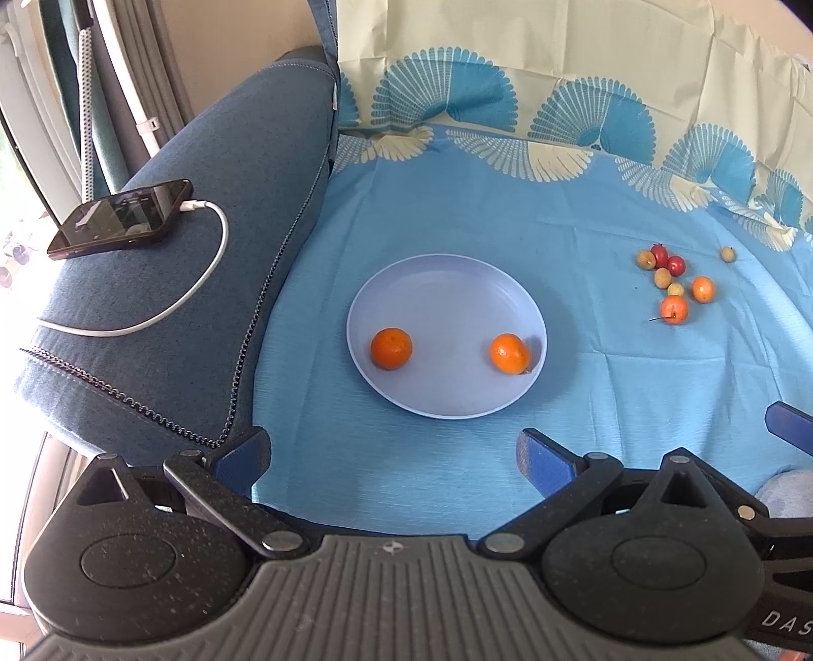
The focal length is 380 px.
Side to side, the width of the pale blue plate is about 20.0 centimeters.
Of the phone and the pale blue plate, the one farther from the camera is the pale blue plate.
